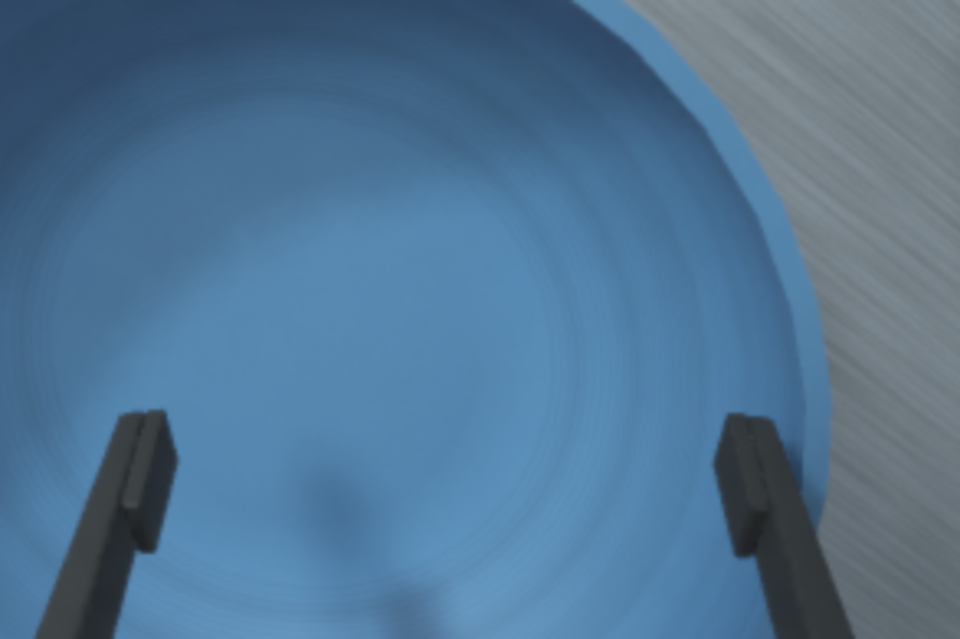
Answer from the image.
> Side offset from my fingertips to the bowl seen at x=332, y=329, in cm?
Left by 1.7 cm
> Side offset from my fingertips to the point at x=863, y=234, in cm?
Right by 6.2 cm
> How far ahead along the tool axis is the bowl seen at x=332, y=329 from the TCP, in cm?
Roughly 3.3 cm
> How far must the end effector move forward until its tips are level with the point at x=863, y=234, in cm?
Roughly 4.0 cm
